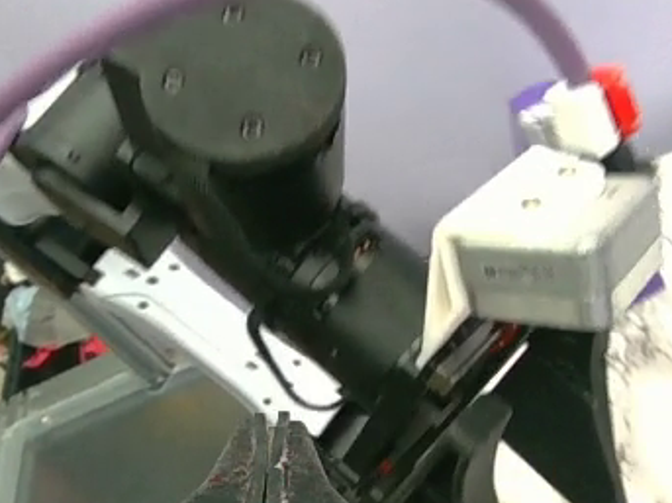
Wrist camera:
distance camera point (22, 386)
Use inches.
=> 79 in
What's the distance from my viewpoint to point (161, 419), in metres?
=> 0.84 m
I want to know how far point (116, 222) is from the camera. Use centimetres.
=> 28 cm
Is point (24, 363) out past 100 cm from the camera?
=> Yes
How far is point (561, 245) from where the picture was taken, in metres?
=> 0.19 m
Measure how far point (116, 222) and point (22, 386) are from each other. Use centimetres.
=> 193 cm
